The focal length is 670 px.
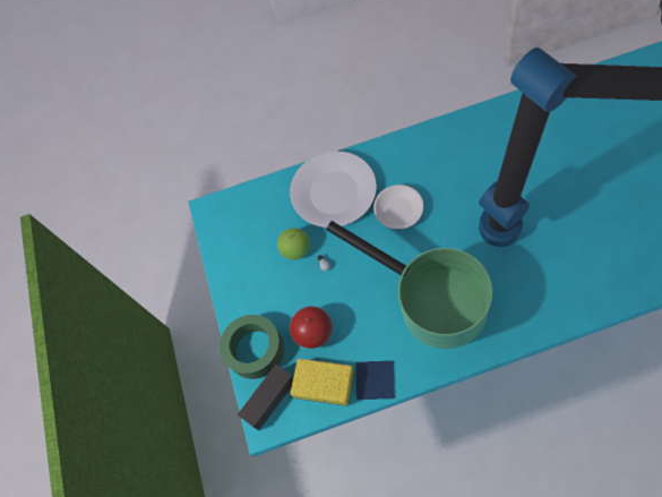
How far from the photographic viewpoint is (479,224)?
133.4 centimetres

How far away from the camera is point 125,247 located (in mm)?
2198

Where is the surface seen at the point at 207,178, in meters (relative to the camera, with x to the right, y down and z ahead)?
(-0.408, -0.233, 2.261)

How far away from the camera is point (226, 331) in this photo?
1.29 metres

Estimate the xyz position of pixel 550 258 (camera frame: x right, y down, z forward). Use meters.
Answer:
(0.433, 0.020, 1.299)

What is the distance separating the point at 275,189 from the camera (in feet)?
4.79

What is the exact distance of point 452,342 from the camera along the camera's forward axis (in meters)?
1.22

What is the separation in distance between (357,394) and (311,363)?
0.333ft

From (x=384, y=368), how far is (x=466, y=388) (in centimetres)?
66.9

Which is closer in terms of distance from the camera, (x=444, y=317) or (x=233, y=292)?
(x=444, y=317)

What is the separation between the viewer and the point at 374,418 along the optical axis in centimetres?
185.3

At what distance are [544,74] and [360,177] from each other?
566 mm

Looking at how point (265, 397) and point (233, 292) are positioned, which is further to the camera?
point (233, 292)

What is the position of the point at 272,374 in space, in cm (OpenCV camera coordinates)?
(-10.7, 23.1, 124.8)

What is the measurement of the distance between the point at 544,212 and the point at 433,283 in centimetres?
27.5

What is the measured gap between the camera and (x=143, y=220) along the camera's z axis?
7.317 feet

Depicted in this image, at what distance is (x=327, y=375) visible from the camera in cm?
123.4

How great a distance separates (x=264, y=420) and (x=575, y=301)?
0.63m

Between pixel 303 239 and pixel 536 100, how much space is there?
1.852 ft

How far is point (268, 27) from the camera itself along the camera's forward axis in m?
2.50
